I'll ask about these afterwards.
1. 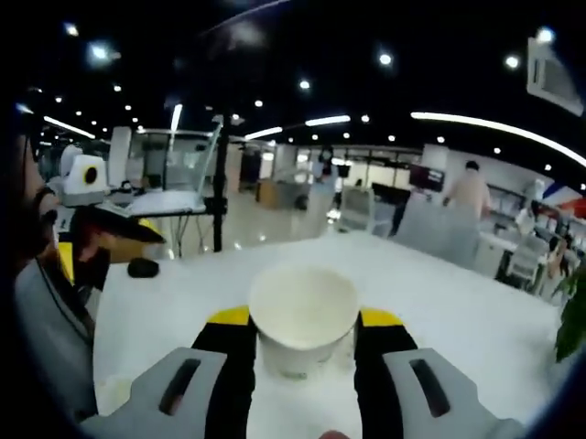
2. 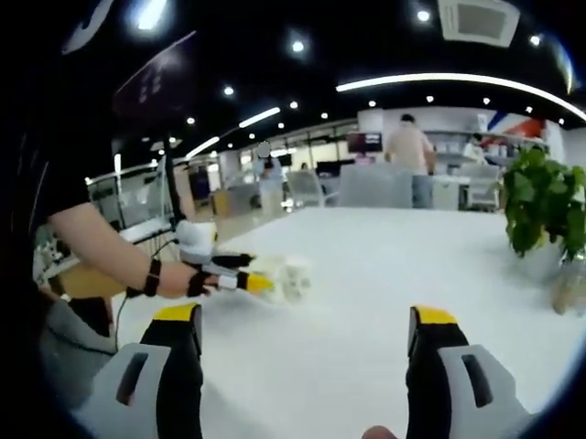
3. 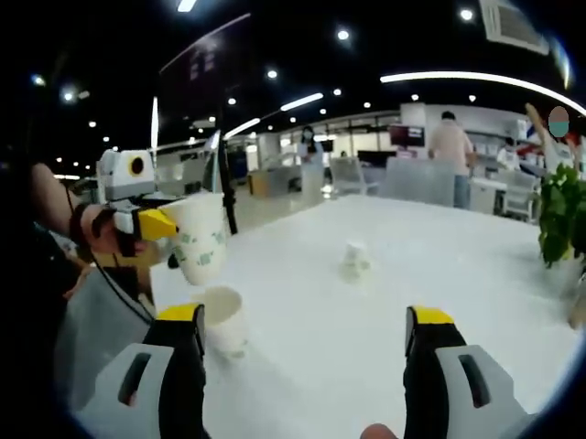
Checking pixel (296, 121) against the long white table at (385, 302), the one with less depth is the long white table at (385, 302).
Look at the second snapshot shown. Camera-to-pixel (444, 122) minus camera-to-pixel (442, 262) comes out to 10 feet.
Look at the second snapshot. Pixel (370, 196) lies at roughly 3 feet from the camera.
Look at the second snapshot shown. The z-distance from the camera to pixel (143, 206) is 15 feet.
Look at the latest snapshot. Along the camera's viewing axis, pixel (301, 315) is 1 foot out.
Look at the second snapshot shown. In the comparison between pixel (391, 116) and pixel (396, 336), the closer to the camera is pixel (396, 336).
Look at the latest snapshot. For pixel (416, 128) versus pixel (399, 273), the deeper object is pixel (416, 128).
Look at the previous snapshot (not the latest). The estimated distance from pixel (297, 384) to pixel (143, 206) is 21 feet.
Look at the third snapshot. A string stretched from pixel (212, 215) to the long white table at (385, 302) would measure 1 foot.
